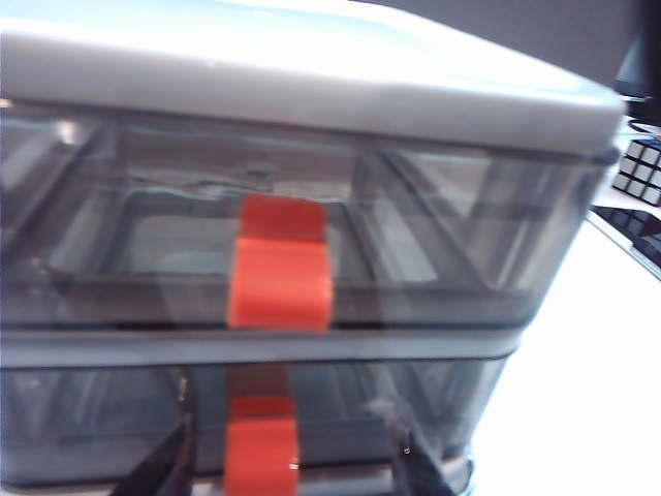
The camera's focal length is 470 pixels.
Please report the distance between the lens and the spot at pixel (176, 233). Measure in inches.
3.2 in

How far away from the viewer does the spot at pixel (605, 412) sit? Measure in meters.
0.242 m

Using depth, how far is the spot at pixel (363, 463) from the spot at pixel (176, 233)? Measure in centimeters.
8.4 cm

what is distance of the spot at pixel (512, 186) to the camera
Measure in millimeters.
94 mm

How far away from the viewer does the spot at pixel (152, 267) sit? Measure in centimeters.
8.3 cm

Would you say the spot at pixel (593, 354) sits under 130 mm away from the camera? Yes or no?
No

